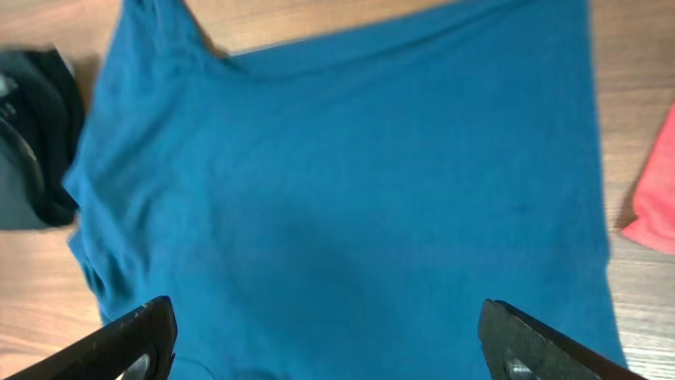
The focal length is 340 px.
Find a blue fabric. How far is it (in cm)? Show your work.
Pixel: (333, 185)
Opposite edges: (70, 190), (600, 190)
Size in pixels = 600 − 70 = 530 px
Real size ≈ 65.2 cm
Distance = focal length × real size ÷ size in pixels = 340 × 65.2 ÷ 530 = 41.8 cm
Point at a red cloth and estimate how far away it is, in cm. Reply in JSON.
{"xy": [650, 230], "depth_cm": 33.3}
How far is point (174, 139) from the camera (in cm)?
49.4
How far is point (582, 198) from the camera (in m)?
0.357
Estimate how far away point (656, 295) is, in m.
0.341
